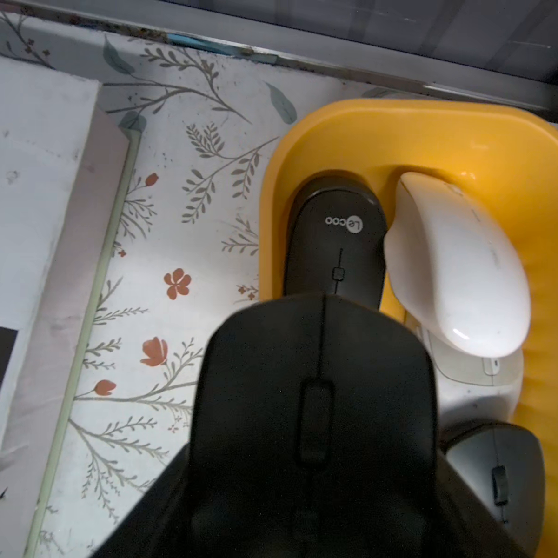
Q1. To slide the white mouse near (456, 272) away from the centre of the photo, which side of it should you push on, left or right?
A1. left

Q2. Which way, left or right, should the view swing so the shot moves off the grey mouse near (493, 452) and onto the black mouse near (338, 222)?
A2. left

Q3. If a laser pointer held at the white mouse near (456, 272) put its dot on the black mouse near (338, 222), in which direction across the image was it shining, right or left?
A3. left

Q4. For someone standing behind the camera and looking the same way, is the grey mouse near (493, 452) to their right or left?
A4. right

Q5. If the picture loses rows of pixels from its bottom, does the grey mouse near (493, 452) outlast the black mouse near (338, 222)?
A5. no

